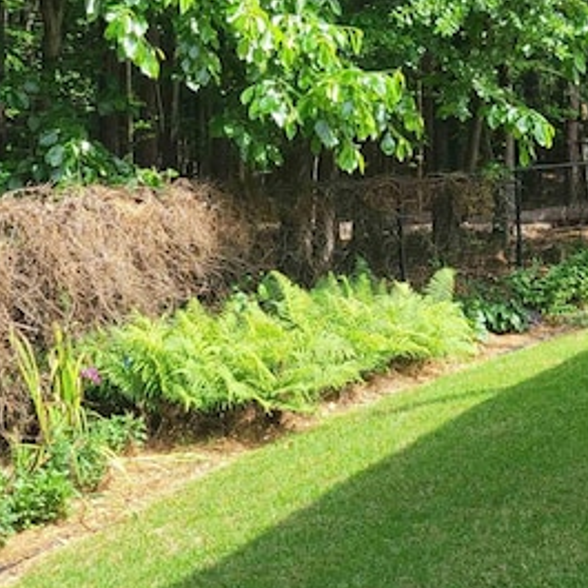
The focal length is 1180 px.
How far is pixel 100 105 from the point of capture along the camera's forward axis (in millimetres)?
9469

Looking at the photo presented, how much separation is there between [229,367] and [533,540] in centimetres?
345

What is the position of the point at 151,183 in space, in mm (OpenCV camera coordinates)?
(-1059, -837, 8901)

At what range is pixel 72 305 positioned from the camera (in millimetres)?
7740

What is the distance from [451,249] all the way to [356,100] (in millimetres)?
3604

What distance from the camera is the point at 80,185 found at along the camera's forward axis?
326 inches

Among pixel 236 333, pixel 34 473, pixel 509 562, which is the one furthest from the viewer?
pixel 236 333

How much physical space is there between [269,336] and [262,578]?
3.45 metres

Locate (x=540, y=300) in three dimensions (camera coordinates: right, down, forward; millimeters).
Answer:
(2289, 60, 10901)

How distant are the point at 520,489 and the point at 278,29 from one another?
3995 mm

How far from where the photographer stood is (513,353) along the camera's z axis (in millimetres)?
9246

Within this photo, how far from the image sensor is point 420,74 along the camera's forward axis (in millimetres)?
11376

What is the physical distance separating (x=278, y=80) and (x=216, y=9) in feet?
2.16

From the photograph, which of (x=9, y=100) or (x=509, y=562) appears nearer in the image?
(x=509, y=562)

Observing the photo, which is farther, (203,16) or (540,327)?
(540,327)

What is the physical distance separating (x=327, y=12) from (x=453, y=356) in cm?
285

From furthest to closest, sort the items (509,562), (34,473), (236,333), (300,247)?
(300,247) > (236,333) > (34,473) > (509,562)

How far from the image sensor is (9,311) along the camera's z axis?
7.36m

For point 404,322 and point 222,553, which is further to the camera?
point 404,322

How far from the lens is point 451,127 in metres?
21.0

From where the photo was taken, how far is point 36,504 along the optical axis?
6579mm

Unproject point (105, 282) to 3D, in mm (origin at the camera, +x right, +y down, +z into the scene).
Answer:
(-1247, -81, 7963)

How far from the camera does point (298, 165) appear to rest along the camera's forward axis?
10359 mm
